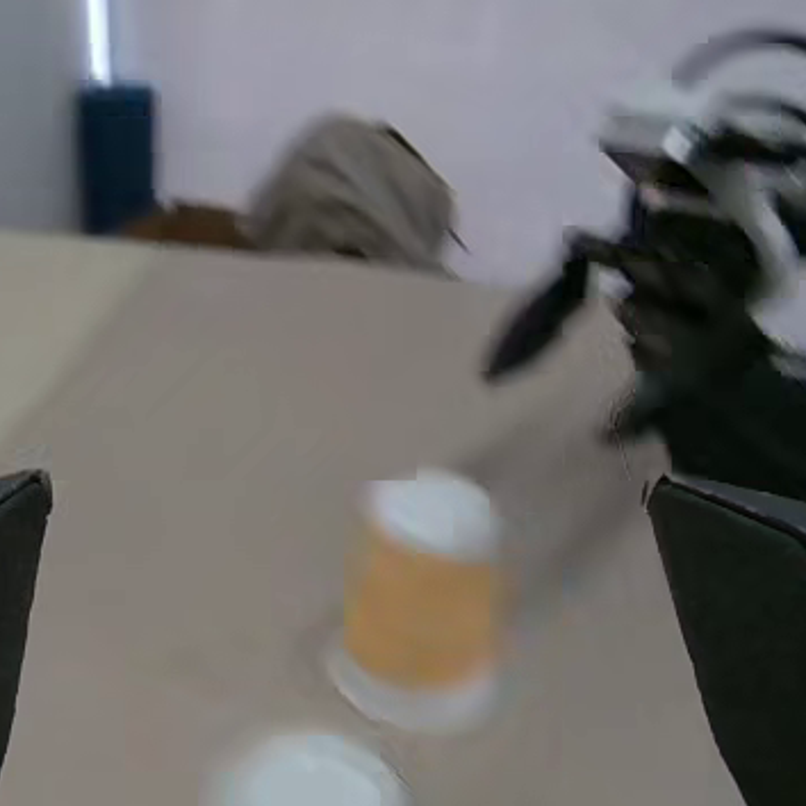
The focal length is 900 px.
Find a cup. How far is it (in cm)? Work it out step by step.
Position in the image: (415, 654)
Endpoints: (412, 729), (416, 476)
Size in pixels = sqrt((416 - 412)**2 + (729 - 476)**2) = 253 px
True size ~ 9.9 cm
Distance from the camera = focal length * true size / size in pixels = 900 * 9.9 / 253 = 35.2 cm
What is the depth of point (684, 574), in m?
0.09
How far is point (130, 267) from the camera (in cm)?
75.9
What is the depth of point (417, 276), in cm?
77.0
